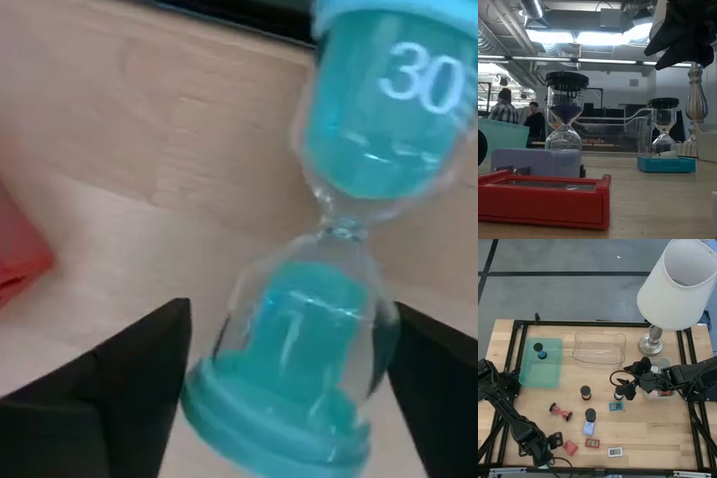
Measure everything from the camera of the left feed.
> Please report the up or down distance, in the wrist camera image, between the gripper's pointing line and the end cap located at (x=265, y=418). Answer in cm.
down: 0.4 centimeters
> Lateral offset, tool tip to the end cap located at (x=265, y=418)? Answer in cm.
left: 0.6 centimeters
